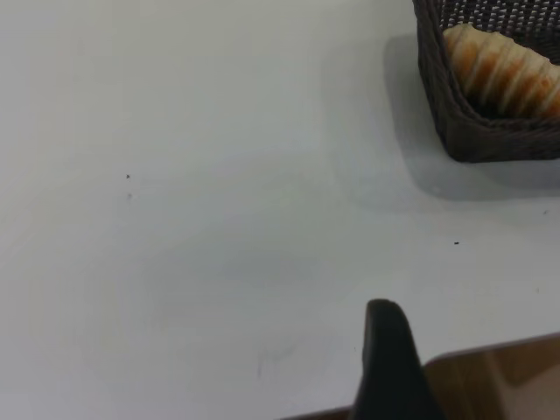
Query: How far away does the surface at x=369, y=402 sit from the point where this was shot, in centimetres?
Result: 8.7 cm
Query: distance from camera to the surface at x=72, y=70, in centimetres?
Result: 55.2 cm
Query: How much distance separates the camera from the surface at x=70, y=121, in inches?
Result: 20.6 in
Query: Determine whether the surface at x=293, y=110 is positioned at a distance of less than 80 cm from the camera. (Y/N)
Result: Y
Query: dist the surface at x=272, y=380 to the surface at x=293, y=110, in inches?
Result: 10.2 in
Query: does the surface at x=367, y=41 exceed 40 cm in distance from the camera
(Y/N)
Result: Y
